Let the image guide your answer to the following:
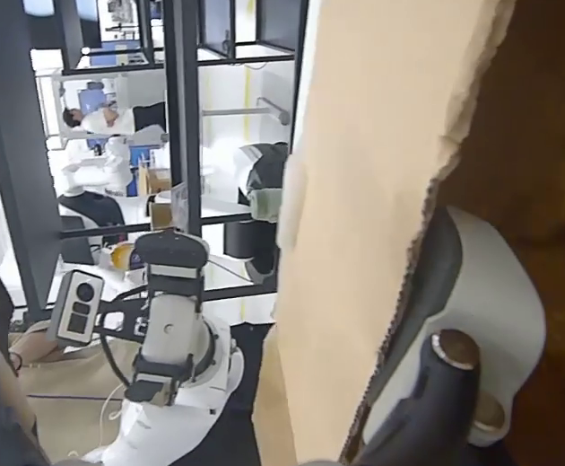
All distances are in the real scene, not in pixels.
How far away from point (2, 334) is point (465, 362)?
0.09 m

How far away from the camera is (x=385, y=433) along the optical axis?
0.252 feet

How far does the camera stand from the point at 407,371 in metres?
0.09

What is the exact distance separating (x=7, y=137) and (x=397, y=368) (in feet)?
2.40

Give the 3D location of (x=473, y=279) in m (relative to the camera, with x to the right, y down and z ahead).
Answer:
(0.036, 0.009, 0.089)

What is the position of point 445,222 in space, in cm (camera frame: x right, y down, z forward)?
(3.5, -0.2, 10.0)

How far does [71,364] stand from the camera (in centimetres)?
89.3

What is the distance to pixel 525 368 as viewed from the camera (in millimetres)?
89

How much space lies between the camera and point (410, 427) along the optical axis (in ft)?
0.25

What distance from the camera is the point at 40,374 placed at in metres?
0.87

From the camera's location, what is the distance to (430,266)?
0.10 metres

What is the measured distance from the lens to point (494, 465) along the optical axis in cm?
8.8

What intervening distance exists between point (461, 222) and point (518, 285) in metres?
0.02

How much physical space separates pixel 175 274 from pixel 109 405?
612 mm

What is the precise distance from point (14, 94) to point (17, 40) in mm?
120

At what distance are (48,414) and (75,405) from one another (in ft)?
0.17

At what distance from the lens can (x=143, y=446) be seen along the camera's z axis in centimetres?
51.5

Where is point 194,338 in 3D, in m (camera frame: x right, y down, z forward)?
(-0.073, 0.089, 0.364)
